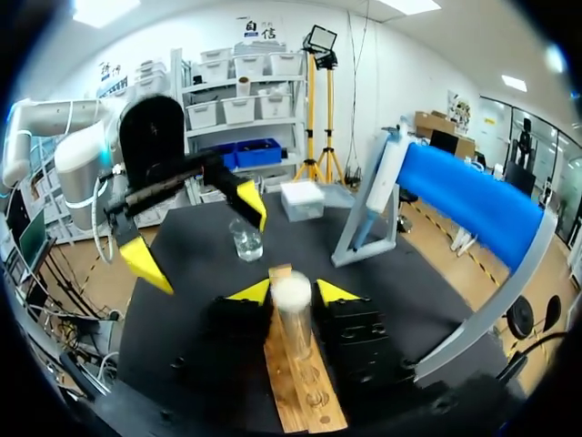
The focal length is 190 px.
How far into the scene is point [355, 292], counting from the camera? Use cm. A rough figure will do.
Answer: 33 centimetres
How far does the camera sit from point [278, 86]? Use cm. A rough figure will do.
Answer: 132 centimetres
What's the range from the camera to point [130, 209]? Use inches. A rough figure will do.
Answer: 5 inches
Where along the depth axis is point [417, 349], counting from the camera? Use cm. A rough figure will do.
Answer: 20 centimetres
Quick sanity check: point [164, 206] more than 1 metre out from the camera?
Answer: yes
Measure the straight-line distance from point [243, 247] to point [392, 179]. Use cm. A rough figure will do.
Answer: 31 centimetres
